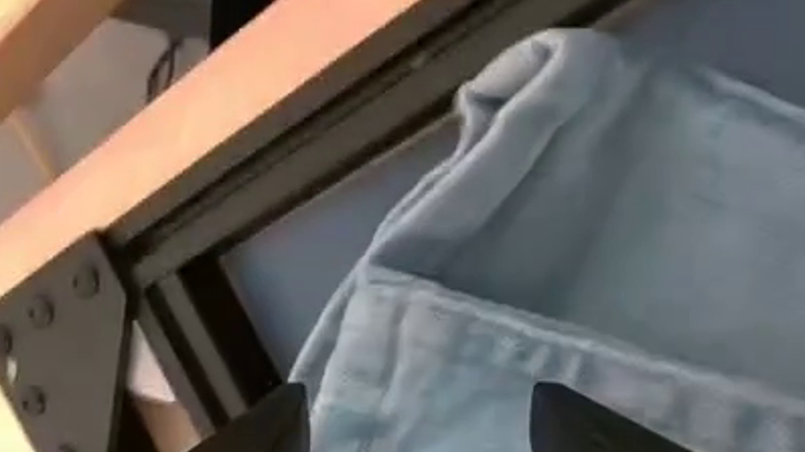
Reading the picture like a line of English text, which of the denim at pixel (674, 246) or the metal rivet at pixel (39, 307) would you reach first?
The metal rivet
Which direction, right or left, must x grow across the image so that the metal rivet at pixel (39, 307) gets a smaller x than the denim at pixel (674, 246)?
Right
